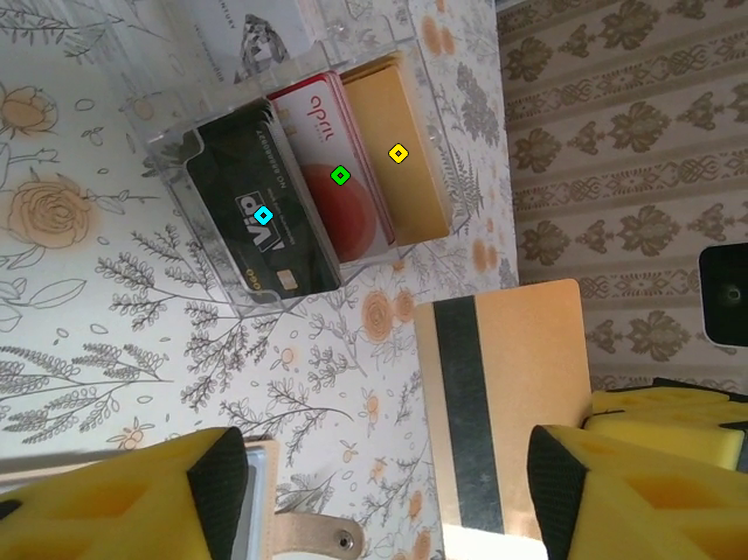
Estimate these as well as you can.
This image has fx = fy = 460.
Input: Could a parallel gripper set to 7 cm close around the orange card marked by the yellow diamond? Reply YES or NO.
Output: YES
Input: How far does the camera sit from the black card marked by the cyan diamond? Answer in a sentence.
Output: The depth of the black card marked by the cyan diamond is 21.9 cm.
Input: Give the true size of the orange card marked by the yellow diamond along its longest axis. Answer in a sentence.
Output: The length of the orange card marked by the yellow diamond is about 8.9 cm.
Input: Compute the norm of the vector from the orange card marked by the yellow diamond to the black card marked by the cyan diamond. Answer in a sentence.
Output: The real-world distance between the orange card marked by the yellow diamond and the black card marked by the cyan diamond is approximately 7.2 cm.
